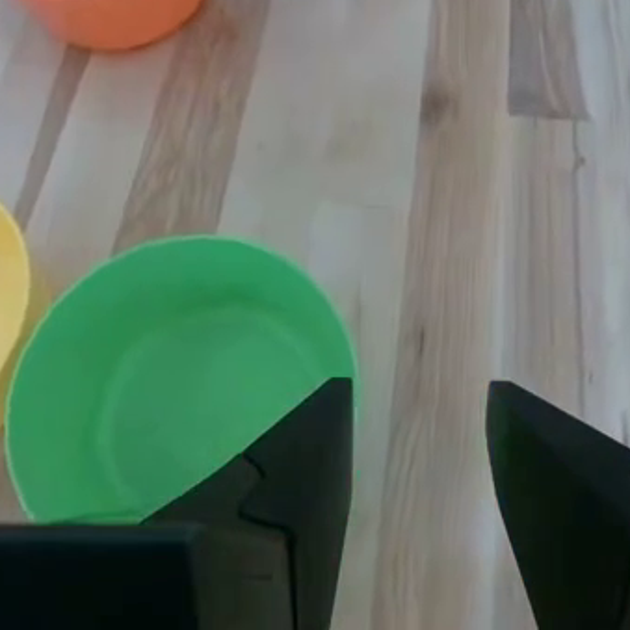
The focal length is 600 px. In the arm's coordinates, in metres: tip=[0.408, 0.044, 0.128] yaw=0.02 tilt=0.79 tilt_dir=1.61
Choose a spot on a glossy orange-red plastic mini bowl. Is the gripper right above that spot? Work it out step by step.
Glossy orange-red plastic mini bowl: pixel (110, 4)
Going straight down, the gripper lands at: (400, 496)
Gap right in the image ~ -0.135 m
Gap up in the image ~ 0.217 m
Image right, in the arm's axes = (cos(yaw), sin(yaw)) = (cos(0.02), sin(0.02)) = (1.000, 0.020)
Image up, in the arm's axes = (-sin(yaw), cos(yaw)) = (-0.020, 1.000)
Move = gap right * image right + gap up * image up = -0.135 * (1.000, 0.020) + 0.217 * (-0.020, 1.000) = (-0.139, 0.214) m
Goal = tip + move = (0.408, 0.044) + (-0.139, 0.214) = (0.269, 0.258) m
Length of the move = sqrt((-0.139)**2 + 0.214**2) = 0.255 m
Lined up (within 0.02 m)? 0.255 >= 0.02, so no
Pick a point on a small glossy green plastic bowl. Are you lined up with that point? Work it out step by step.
Small glossy green plastic bowl: pixel (188, 342)
Going straight down, the gripper lands at: (400, 496)
Gap right in the image ~ -0.090 m
Gap up in the image ~ 0.062 m
Image right, in the arm's axes = (cos(yaw), sin(yaw)) = (cos(0.02), sin(0.02)) = (1.000, 0.020)
Image up, in the arm's axes = (-sin(yaw), cos(yaw)) = (-0.020, 1.000)
Move = gap right * image right + gap up * image up = -0.090 * (1.000, 0.020) + 0.062 * (-0.020, 1.000) = (-0.091, 0.060) m
Goal = tip + move = (0.408, 0.044) + (-0.091, 0.060) = (0.317, 0.104) m
Length of the move = sqrt((-0.091)**2 + 0.060**2) = 0.109 m
Lined up (within 0.02 m)? 0.109 >= 0.02, so no
